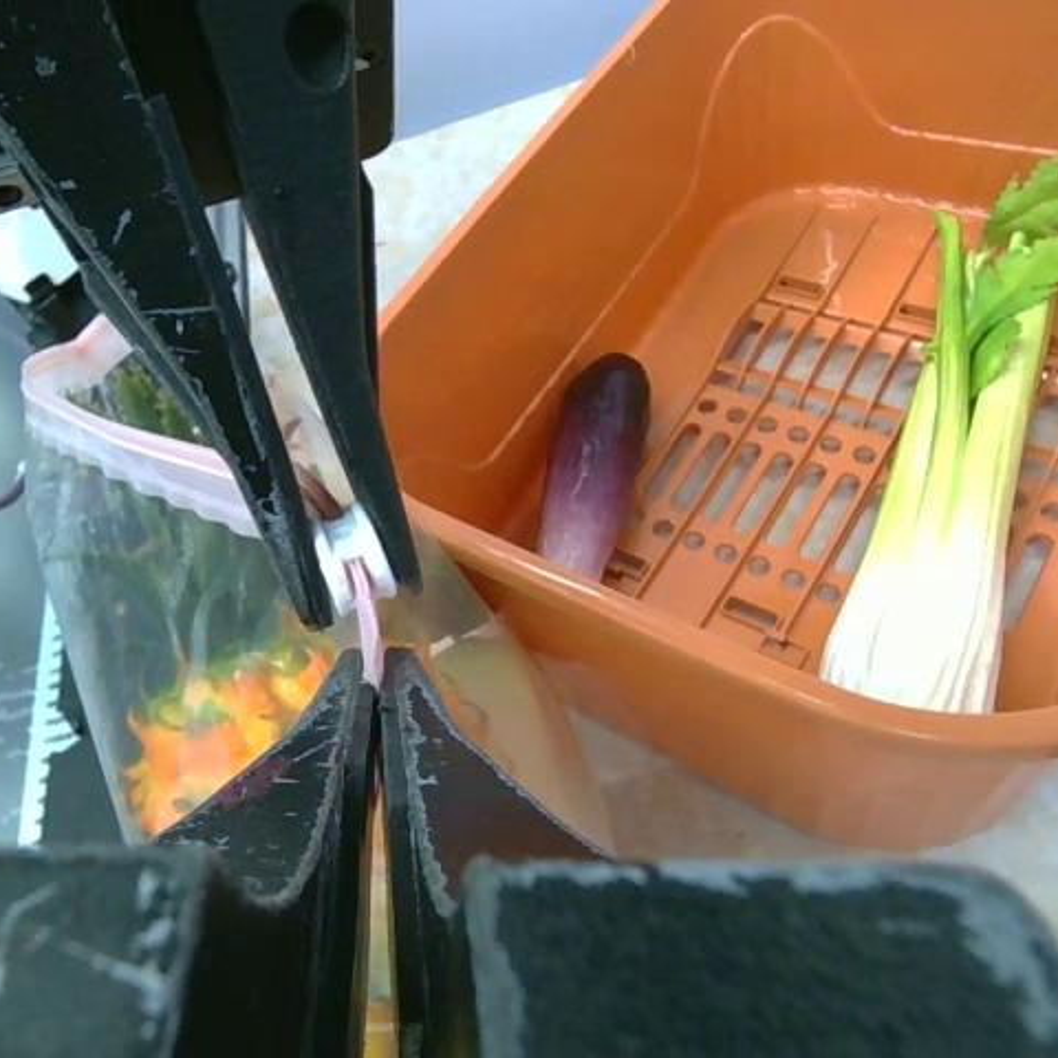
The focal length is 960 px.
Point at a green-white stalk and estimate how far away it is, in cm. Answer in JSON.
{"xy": [935, 554], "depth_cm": 36.5}
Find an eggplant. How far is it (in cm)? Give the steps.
Position in the image: (596, 461)
Endpoints: (552, 454), (635, 474)
Apparent size = sqrt((635 - 552)**2 + (474 - 454)**2) = 85 px
True size ~ 3.9 cm
Depth = focal length * true size / apparent size = 960 * 3.9 / 85 = 44.0 cm
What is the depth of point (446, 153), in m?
0.709
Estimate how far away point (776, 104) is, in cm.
50.4
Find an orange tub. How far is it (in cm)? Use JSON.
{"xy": [794, 752], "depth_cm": 28.6}
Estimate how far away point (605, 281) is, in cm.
47.6
